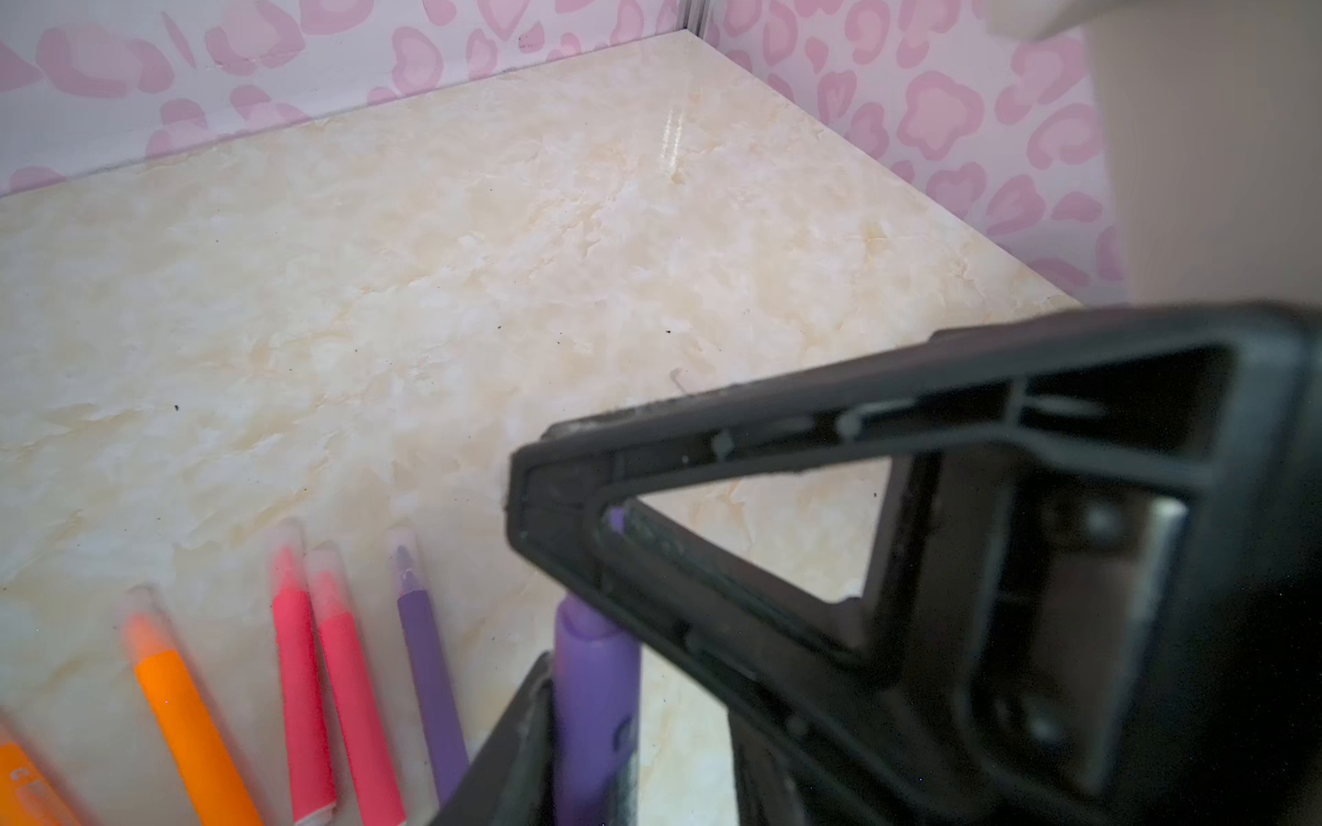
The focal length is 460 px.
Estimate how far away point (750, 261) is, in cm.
42.9
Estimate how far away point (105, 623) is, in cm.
22.9
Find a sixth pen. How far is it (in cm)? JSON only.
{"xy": [597, 687], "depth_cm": 7.4}
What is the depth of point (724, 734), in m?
0.241
